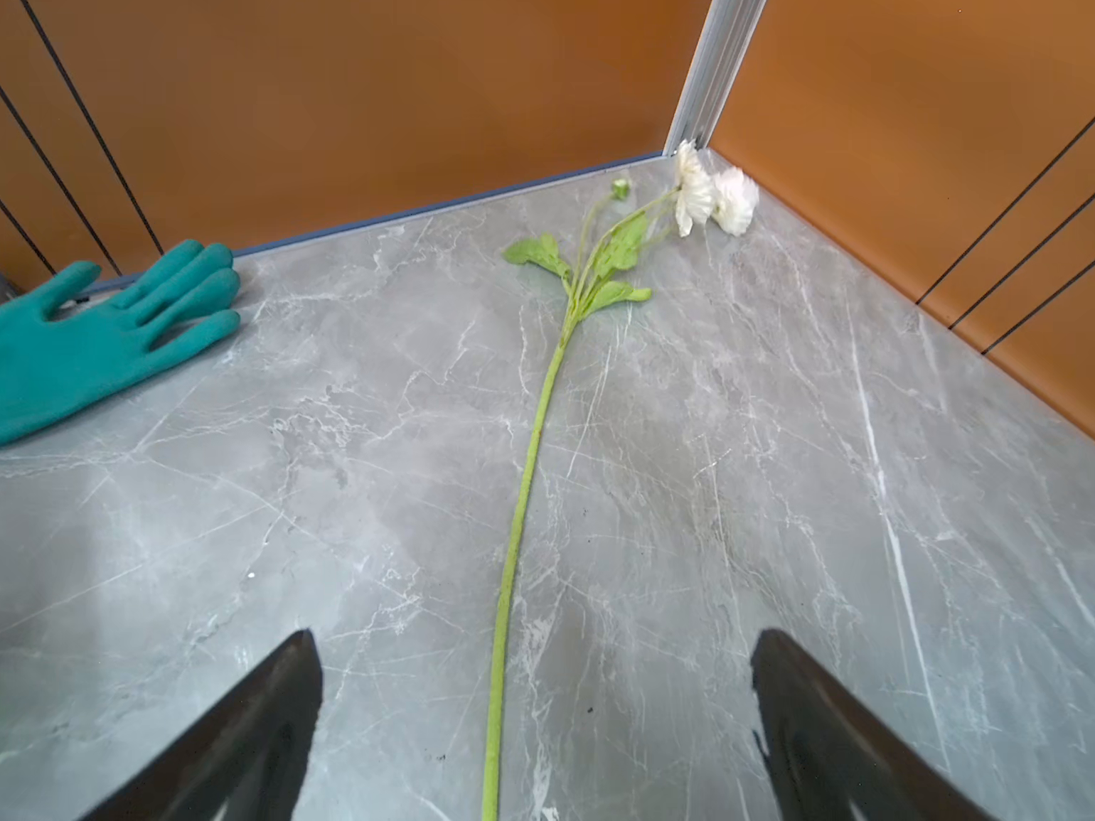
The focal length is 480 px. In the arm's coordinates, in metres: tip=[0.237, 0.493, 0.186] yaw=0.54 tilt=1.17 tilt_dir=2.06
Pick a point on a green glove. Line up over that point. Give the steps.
Green glove: at (19, 369)
Where the gripper would land: (493, 749)
Offset right in the image: about -0.301 m
Offset up in the image: about 0.167 m
Image right, in the arm's axes = (cos(yaw), sin(yaw)) = (cos(0.54), sin(0.54)) = (0.858, 0.514)
Image up, in the arm's axes = (-sin(yaw), cos(yaw)) = (-0.514, 0.858)
Move = offset right * image right + offset up * image up = -0.301 * (0.858, 0.514) + 0.167 * (-0.514, 0.858) = (-0.344, -0.011) m
Target = tip + move = (0.237, 0.493) + (-0.344, -0.011) = (-0.107, 0.482) m
Length of the move = sqrt((-0.344)^2 + (-0.011)^2) = 0.344 m
Lined up already (within 0.02 m)? 0.344 >= 0.02, so no
